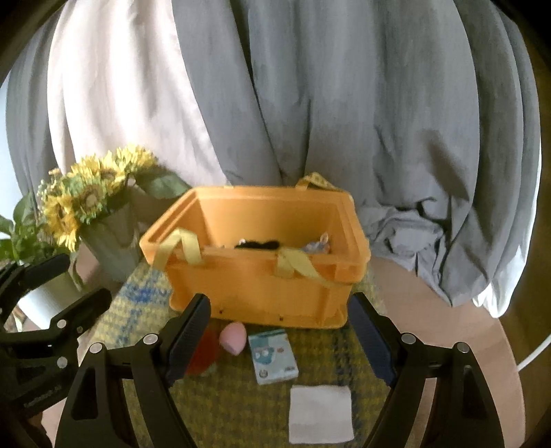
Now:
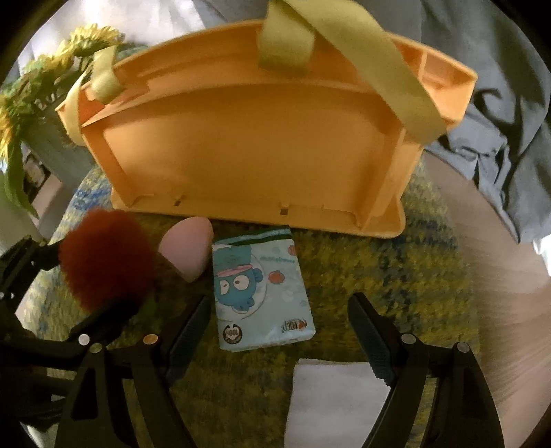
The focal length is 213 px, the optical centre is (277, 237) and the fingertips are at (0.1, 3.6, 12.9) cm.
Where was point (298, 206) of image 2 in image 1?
[288, 316]
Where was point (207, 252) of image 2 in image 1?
[245, 340]
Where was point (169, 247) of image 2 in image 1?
[227, 339]
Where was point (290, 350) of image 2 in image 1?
[288, 383]
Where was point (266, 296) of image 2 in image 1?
[276, 357]
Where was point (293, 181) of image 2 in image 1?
[285, 305]
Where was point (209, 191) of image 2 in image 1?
[240, 307]
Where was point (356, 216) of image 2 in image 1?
[318, 319]
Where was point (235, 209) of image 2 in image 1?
[255, 317]
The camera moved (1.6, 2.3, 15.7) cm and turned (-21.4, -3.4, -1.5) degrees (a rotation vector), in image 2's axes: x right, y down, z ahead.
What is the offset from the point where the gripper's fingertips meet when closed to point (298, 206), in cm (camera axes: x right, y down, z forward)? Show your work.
Match in image 1: (288, 316)
Lens distortion: too large to triangulate
Estimated depth ≈ 15.7 cm
Right of the camera = (x − centre x) × depth ÷ focal length = (298 − 277) × 15.7 ÷ 213 = 1.5 cm
Down from the camera = (y − centre y) × depth ÷ focal length = (206 − 237) × 15.7 ÷ 213 = -2.3 cm
Offset = (right, down, depth) − fingertips = (1.5, -2.3, 15.7) − (0.1, 3.6, 12.9) = (1.4, -5.9, 2.8) cm
Between the fingers? no
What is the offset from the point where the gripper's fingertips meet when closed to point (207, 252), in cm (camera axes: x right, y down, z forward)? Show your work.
Match in image 1: (245, 340)
Lens distortion: too large to triangulate
Estimated depth ≈ 13.2 cm
Right of the camera ≈ -4.6 cm
Down from the camera ≈ 1.0 cm
Offset = (right, down, depth) − fingertips = (-4.6, 1.0, 13.2) − (0.1, 3.6, 12.9) = (-4.7, -2.6, 0.3) cm
Between the fingers? no
